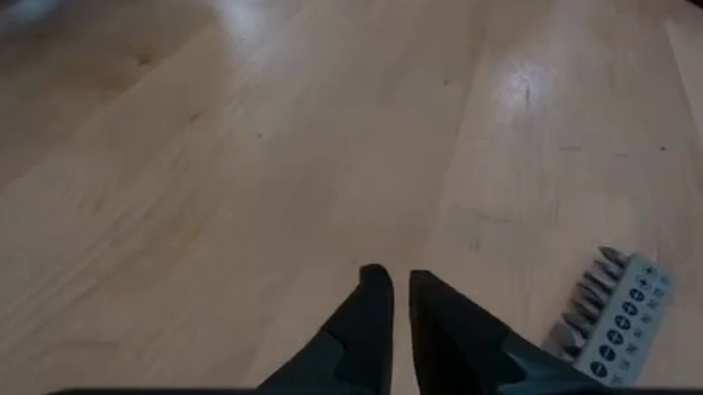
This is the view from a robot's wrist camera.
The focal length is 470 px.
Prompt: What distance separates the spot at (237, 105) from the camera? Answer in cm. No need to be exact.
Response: 25 cm.

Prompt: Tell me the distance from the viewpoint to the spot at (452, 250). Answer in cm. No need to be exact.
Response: 19 cm.

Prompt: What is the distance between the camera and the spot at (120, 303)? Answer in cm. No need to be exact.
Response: 16 cm.

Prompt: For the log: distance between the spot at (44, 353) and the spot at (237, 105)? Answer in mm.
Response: 146 mm.

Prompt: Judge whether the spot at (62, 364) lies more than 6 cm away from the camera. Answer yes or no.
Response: Yes.

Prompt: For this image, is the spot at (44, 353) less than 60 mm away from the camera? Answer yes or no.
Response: No.

